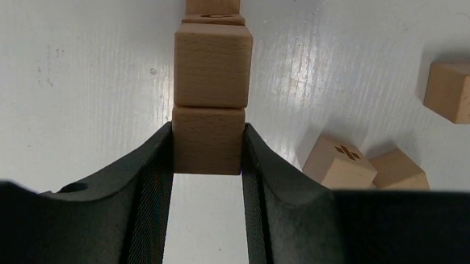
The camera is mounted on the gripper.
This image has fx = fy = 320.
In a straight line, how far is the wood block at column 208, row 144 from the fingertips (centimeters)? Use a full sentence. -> The gap between the jaw tips and the wood block at column 208, row 144 is about 1.8 centimeters.
